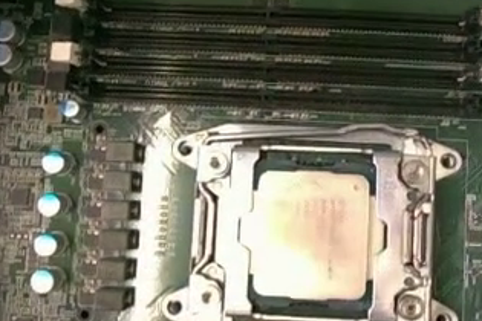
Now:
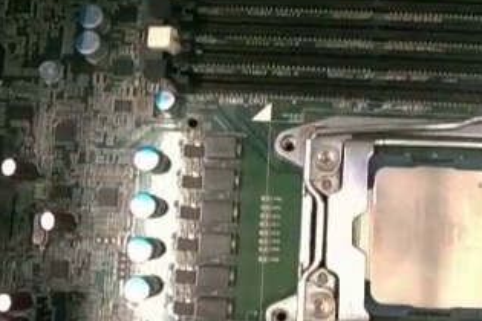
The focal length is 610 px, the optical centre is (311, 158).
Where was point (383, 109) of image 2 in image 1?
[272, 116]
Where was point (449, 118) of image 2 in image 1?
[332, 125]
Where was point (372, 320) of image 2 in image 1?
[255, 310]
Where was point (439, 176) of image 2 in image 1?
[319, 179]
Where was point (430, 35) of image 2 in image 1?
[317, 49]
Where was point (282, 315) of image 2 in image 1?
[177, 305]
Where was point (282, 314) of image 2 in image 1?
[177, 304]
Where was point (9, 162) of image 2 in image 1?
out of view
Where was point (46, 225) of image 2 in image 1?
out of view
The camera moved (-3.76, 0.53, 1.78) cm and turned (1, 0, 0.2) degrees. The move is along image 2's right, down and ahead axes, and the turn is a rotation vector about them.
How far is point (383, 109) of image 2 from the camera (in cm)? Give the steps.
Match in image 1: (272, 116)
Lens distortion: small
Corrected for the turn = (272, 116) rotated by (-1, 0, -0.2) degrees = (272, 127)
Parallax in x = 272 - 383 = -111 px
Pixels from centre = 272 - 311 = -39 px
Depth = (focal length * move right - pixels from centre * move ahead) / parallax = (610 * (-3.76) - (-39) * 1.78) / (-111) = (-2293.6 - (-69.42)) / (-111) = -2224.18 / (-111) = 20.0 cm
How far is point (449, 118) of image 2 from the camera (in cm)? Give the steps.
Match in image 1: (332, 125)
Lens distortion: small
Corrected for the turn = (332, 125) rotated by (-1, 0, -0.2) degrees = (332, 136)
Parallax in x = 332 - 449 = -117 px
Pixels from centre = 332 - 311 = 21 px
Depth = (focal length * move right - pixels from centre * move ahead) / parallax = (610 * (-3.76) - 21 * 1.78) / (-117) = (-2293.6 - 37.38) / (-117) = -2330.98 / (-117) = 19.9 cm
